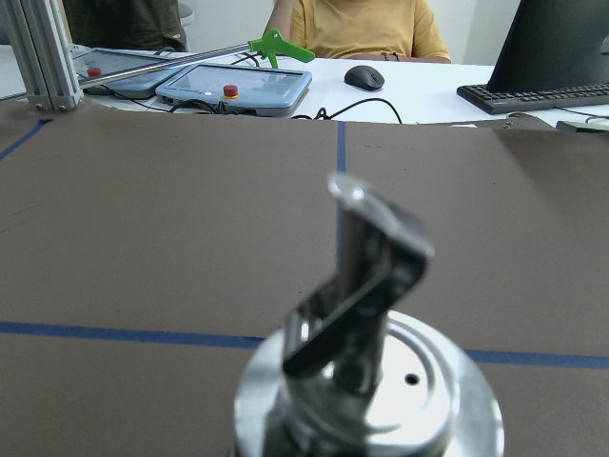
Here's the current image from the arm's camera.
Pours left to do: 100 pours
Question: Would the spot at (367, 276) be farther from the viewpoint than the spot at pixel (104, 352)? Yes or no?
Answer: no

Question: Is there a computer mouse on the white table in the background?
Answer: Yes, a dark computer mouse is on the white table.

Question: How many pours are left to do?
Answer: 100 pours

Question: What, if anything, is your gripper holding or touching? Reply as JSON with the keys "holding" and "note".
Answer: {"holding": null, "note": "No gripper fingers can be made out, so it isn't clear whether the blurred metallic object close to the camera is being held or is part of the tool."}

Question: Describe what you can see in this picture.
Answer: A blurred, shiny metallic object with a round base and an angled top stands close to the camera in front of a brown surface marked with blue lines, with a white table, a keyboard and people partly visible behind.

